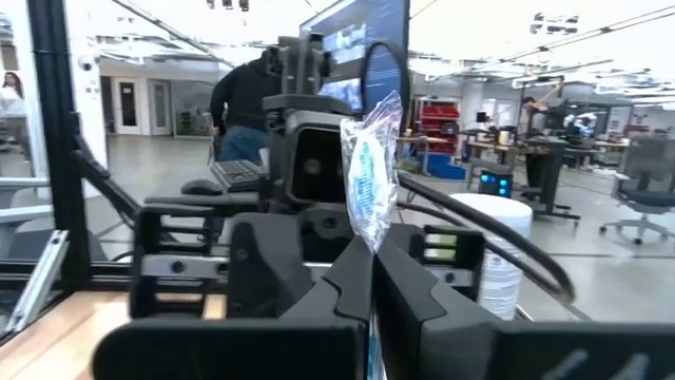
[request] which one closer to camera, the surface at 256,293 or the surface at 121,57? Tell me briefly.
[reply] The surface at 256,293, I think.
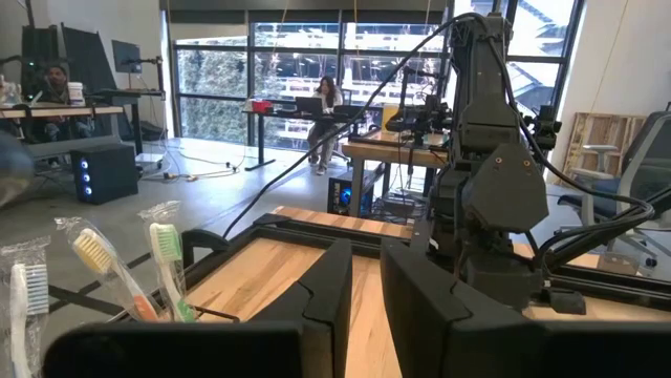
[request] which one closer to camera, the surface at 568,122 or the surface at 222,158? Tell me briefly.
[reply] The surface at 568,122, I think.
